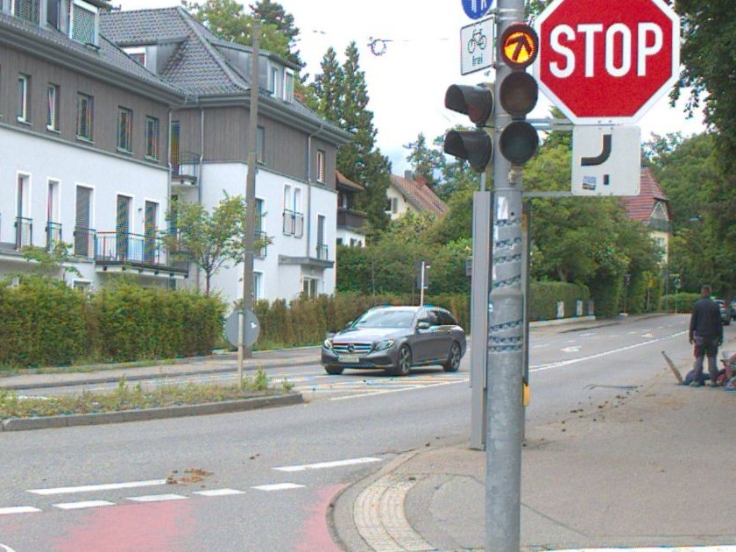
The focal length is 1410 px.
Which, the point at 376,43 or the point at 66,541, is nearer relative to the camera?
the point at 66,541

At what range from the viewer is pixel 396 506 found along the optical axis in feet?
37.1

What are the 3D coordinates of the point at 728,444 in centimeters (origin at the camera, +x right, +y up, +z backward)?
(385, -173, -1545)

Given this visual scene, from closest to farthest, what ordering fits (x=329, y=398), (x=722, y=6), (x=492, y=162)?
(x=492, y=162) → (x=722, y=6) → (x=329, y=398)

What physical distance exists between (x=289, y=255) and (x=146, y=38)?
11.7 meters

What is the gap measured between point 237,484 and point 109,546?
332 centimetres

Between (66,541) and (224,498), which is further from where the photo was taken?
(224,498)

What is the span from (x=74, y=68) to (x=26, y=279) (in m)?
11.0

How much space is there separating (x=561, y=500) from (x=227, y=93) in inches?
1913

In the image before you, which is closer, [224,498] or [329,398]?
[224,498]

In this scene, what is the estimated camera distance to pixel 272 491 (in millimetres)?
11962

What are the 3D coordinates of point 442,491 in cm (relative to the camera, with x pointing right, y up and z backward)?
(63, -174, -1203)

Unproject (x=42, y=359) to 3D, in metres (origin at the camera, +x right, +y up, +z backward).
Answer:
(-7.75, -1.89, -33.22)

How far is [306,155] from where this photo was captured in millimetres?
66062

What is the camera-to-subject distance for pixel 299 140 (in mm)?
65419

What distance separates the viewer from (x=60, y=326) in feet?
110

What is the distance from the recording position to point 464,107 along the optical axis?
9296mm

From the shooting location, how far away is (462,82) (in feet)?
29.4

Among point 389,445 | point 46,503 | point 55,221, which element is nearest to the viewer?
point 46,503

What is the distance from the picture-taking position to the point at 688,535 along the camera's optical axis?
9.83 meters

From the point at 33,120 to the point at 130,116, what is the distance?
22.6 feet

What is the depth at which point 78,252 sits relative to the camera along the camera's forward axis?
47069mm

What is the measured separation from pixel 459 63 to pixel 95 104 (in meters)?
40.7
